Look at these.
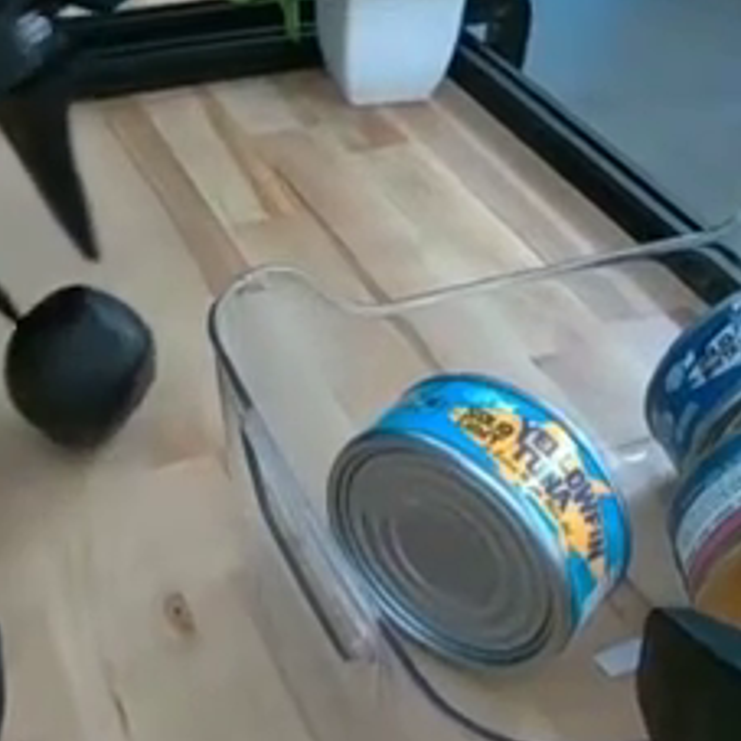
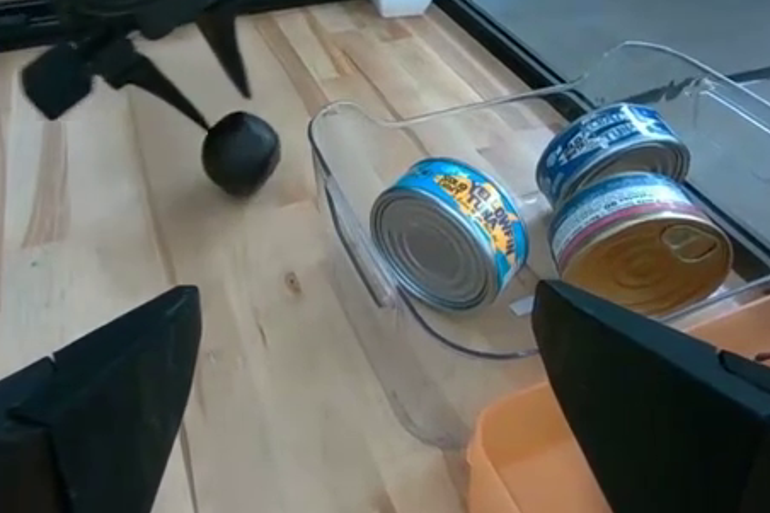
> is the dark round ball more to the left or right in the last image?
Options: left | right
left
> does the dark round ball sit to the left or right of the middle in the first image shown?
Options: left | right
left
